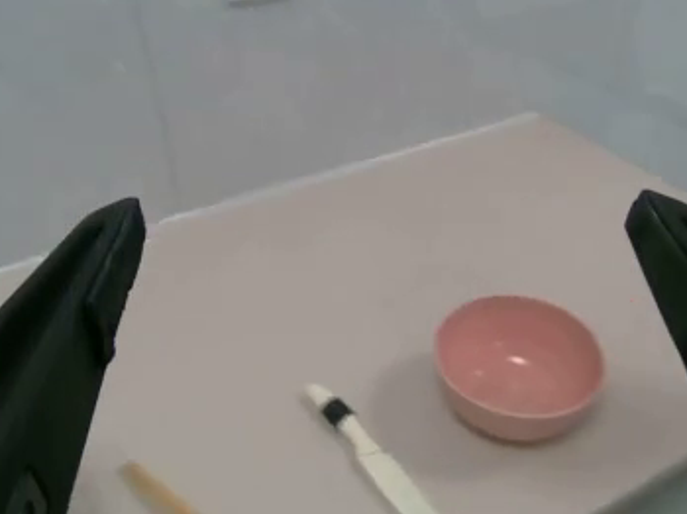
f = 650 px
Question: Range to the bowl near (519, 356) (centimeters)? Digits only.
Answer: 62.7

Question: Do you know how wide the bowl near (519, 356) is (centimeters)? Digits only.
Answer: 14.3

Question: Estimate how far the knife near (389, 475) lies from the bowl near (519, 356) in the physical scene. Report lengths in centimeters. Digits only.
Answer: 17.9

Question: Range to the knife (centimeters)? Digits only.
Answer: 54.2

